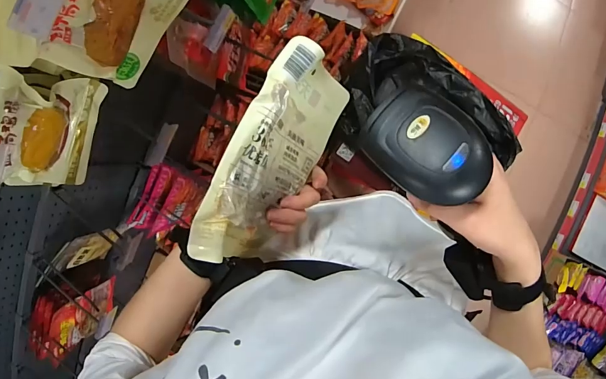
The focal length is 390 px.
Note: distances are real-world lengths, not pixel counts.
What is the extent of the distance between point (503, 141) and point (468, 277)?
1.312 ft

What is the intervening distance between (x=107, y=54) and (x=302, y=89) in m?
0.210

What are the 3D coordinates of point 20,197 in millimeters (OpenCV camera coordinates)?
(-458, 31, 505)

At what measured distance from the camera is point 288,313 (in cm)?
27.6

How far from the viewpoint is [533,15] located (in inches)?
48.00

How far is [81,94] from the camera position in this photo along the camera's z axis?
0.396 metres

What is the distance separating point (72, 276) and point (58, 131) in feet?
1.587

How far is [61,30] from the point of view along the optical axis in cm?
28.7

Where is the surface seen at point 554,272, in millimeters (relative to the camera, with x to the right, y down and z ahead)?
(839, 313, 1092)

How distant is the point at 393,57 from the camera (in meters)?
0.678

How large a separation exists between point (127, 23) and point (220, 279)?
290 millimetres

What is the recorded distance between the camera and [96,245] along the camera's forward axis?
27.45 inches

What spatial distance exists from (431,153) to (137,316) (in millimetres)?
342

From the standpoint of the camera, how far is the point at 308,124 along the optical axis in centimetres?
39.7

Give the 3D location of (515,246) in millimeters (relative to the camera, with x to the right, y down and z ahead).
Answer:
(166, 49, 270)

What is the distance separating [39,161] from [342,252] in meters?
0.355

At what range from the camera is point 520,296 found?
29.9 cm

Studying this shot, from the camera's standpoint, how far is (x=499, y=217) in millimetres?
267
